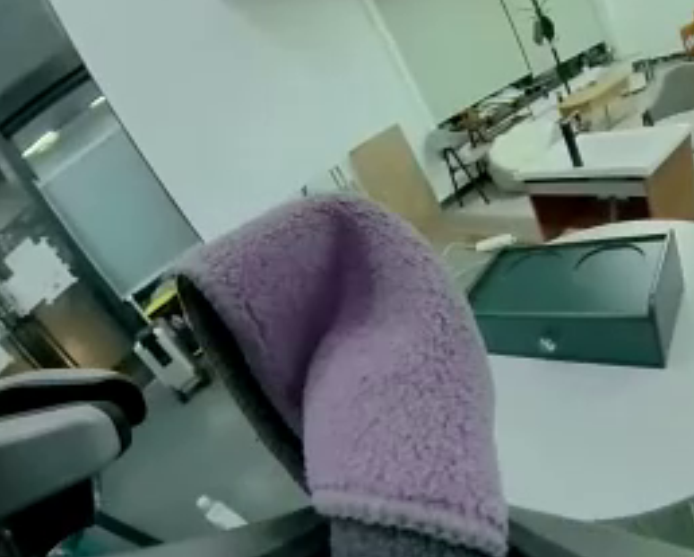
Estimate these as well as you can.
1. How much further from the lens than the surface at x=125, y=119 is the surface at x=515, y=71? A rough figure will do.
1287 mm.
2. Identify whichever of the surface at x=348, y=380 and the surface at x=533, y=337 lies farther from the camera.
The surface at x=533, y=337.
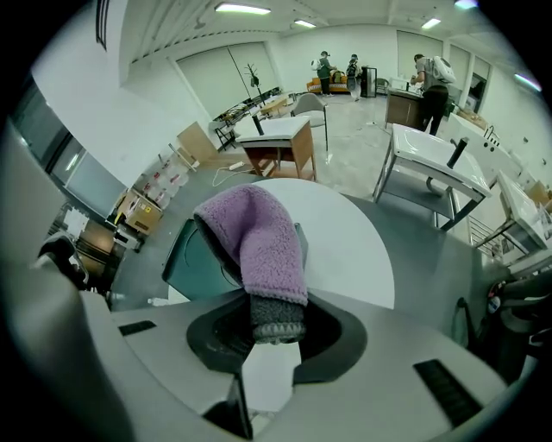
3. How much further from the lens than the surface at x=363, y=293 is the surface at x=216, y=190? A rough figure will do.
1433 mm.
4. Identify whichever of the surface at x=355, y=144 and the surface at x=215, y=202 lies farther from the camera.
The surface at x=355, y=144.
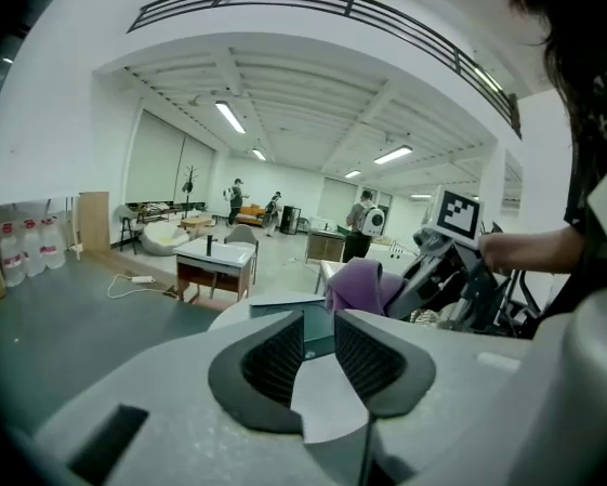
5. How much further from the lens than the surface at x=308, y=86 is the surface at x=252, y=107? A rough figure will do.
718 mm.
6. Identify whichever of the surface at x=289, y=207 and the surface at x=331, y=337 lies farther from the camera.
The surface at x=289, y=207.
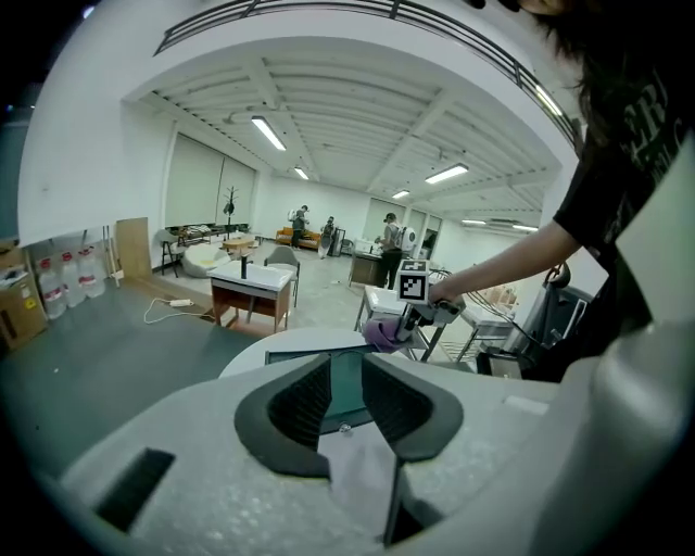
7. How much further from the lens than the surface at x=475, y=180 is the surface at x=470, y=256? A rough figure will do.
1736 mm.
8. Identify whichever of the surface at x=298, y=133 and the surface at x=217, y=230 lies farther from the camera.
The surface at x=217, y=230.
